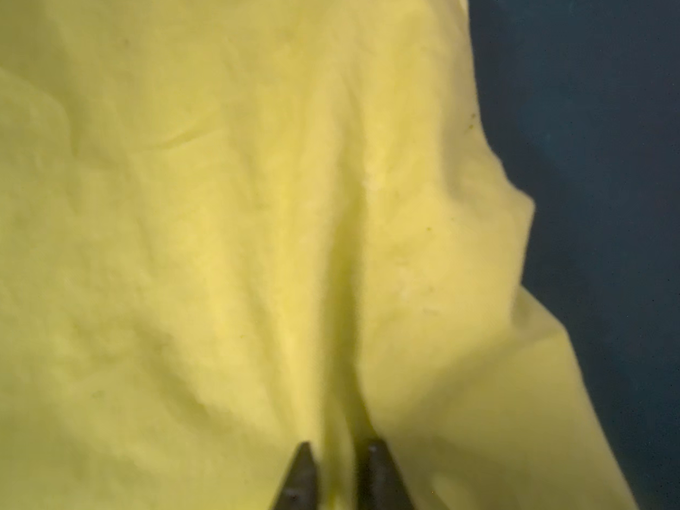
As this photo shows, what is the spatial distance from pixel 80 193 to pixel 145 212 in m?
0.019

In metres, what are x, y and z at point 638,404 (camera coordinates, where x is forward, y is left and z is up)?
(0.105, -0.085, -0.040)

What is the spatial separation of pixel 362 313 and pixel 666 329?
88 mm

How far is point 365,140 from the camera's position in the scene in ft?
0.331

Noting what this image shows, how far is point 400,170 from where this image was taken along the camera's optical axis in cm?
10.0

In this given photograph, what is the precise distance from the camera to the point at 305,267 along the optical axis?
0.099 metres

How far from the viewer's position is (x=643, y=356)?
0.107 metres

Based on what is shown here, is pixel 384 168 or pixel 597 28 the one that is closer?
pixel 384 168

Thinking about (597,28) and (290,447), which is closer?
(290,447)

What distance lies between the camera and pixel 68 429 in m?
0.093

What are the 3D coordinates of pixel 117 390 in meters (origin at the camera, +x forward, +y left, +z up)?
(0.095, 0.060, -0.034)

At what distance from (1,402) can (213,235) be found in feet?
0.221

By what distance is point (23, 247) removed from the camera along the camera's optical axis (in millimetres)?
98

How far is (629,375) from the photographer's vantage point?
0.107 meters

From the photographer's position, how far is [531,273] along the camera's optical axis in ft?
0.374

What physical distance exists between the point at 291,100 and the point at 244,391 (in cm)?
7.9

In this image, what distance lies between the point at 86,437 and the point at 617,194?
16.6 centimetres

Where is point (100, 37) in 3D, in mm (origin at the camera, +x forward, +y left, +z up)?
(111, 74, 62)

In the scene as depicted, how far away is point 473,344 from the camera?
98 millimetres

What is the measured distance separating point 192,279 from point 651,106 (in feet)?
0.494
